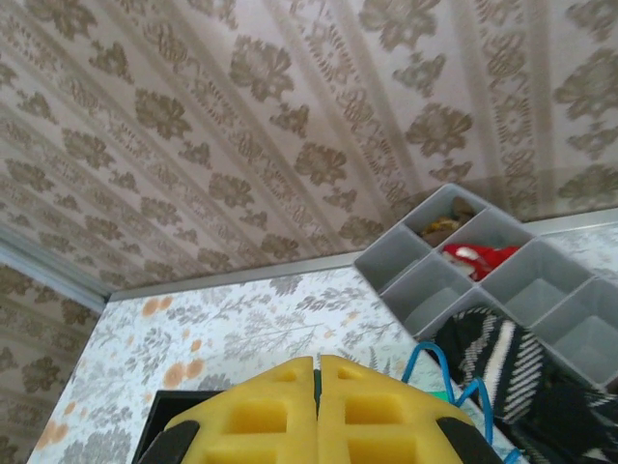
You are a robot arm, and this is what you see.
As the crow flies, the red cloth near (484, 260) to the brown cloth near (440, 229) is 6 centimeters.
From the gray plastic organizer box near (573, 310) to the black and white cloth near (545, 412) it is 11 centimeters.
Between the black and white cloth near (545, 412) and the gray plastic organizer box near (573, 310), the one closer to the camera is the black and white cloth.
